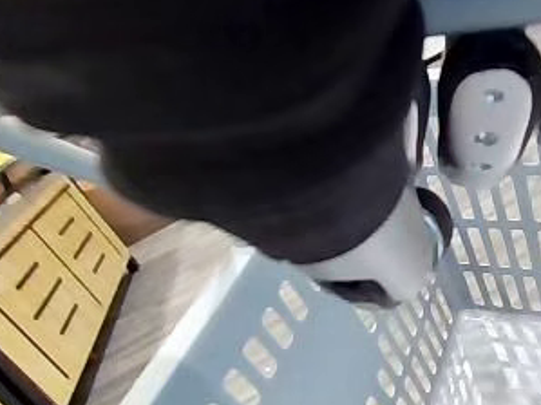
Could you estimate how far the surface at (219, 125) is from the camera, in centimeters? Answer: The range from the camera to the surface at (219, 125) is 5.9 centimeters.
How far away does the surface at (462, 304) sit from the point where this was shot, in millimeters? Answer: The distance from the camera to the surface at (462, 304) is 373 millimeters.
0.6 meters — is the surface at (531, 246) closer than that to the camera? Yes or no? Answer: yes
